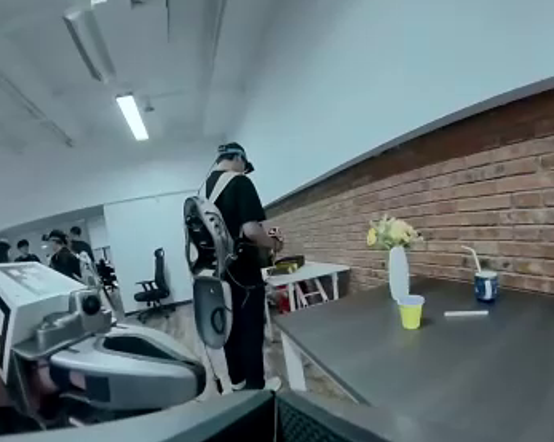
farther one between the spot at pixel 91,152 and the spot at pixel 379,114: The spot at pixel 91,152.
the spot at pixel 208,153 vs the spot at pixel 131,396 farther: The spot at pixel 208,153.
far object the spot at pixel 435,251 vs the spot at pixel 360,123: The spot at pixel 360,123.
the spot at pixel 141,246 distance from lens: 4.11 m.
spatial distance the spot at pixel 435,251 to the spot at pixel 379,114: 0.73 m.
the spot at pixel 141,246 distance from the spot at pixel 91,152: 2.11 m.
